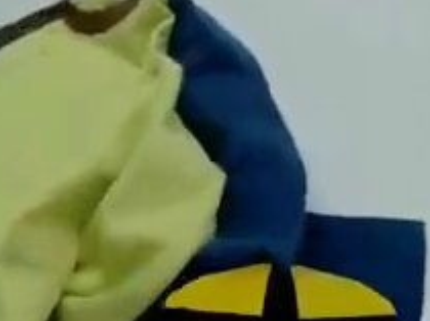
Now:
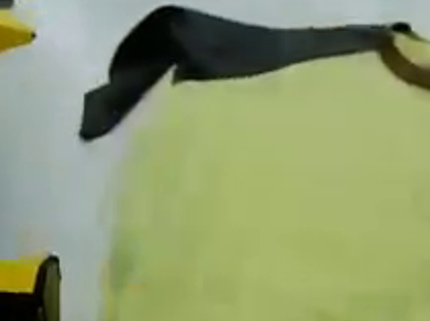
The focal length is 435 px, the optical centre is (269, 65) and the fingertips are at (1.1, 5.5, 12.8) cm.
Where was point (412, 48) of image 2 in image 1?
[85, 0]
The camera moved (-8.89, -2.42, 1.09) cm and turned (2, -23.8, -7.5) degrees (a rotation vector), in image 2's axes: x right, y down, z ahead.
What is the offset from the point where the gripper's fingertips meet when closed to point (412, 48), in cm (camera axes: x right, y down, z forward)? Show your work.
Same point in image 1: (85, 0)
Lens distortion: too large to triangulate
Depth ≈ 35.1 cm
Right of the camera ≈ 12.0 cm
Down from the camera ≈ -1.5 cm
From the fingertips = (right, down, depth) - fingertips = (12.0, -1.5, 35.1) - (1.1, 5.5, 12.8) = (10.9, -7.0, 22.3) cm
Would closing now pinch that exact spot? no
